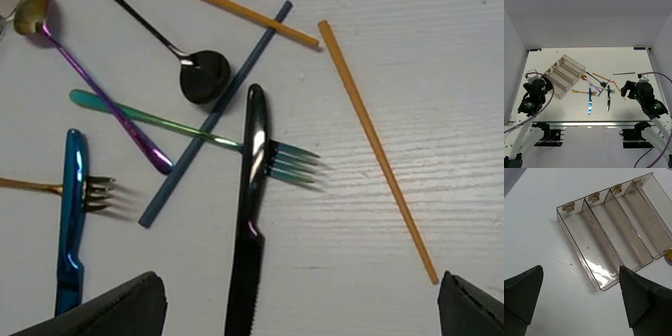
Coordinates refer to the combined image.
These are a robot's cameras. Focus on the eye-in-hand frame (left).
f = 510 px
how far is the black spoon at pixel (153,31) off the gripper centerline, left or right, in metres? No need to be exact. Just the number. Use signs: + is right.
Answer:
-0.12
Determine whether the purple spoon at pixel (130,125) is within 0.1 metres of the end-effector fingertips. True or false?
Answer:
False
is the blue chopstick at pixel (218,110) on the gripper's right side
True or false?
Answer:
False
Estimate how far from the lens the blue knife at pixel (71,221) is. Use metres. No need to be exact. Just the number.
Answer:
0.37
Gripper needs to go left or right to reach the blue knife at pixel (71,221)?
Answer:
left
